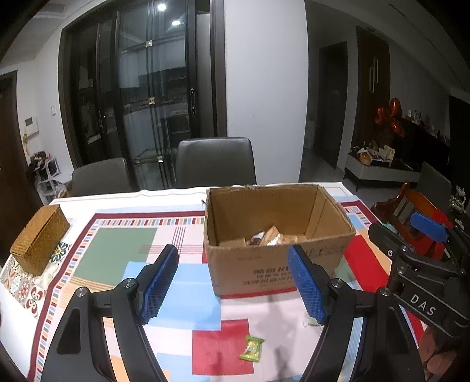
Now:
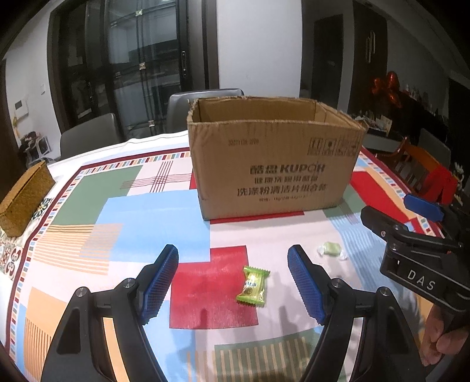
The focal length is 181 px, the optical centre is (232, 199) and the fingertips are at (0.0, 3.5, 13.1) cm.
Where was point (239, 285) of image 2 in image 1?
[241, 348]
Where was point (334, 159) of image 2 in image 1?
[324, 257]
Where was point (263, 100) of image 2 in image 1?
[269, 189]
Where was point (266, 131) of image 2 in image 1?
[268, 250]
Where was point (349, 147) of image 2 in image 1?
[338, 248]
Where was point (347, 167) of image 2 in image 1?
[336, 258]
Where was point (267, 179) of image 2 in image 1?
[267, 275]
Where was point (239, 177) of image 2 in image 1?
[245, 275]
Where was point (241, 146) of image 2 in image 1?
[248, 260]
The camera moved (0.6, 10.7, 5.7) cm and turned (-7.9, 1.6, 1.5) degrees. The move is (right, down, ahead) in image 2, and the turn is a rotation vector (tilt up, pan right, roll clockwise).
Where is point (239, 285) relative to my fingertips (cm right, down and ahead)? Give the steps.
Match in image 1: (241, 348)
Lens distortion: too large to triangulate
Depth by eye ≈ 19.3 cm
Right of the camera ≈ 0.8 cm
Down from the camera ≈ 10.0 cm
From the fingertips = (right, down, depth) - fingertips = (0.8, 10.0, 19.3) - (0.0, 3.5, 13.1) = (0.8, 6.5, 6.2) cm
Between the fingers? no
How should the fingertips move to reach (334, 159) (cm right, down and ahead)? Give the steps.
Match in image 1: (324, 257)
Lens distortion: too large to triangulate
Depth by eye ≈ 20.9 cm
Right of the camera ≈ 13.5 cm
Down from the camera ≈ -5.3 cm
From the fingertips = (right, down, depth) - fingertips = (13.5, -5.3, 20.9) - (0.0, 3.5, 13.1) = (13.5, -8.8, 7.8) cm
Between the fingers? no
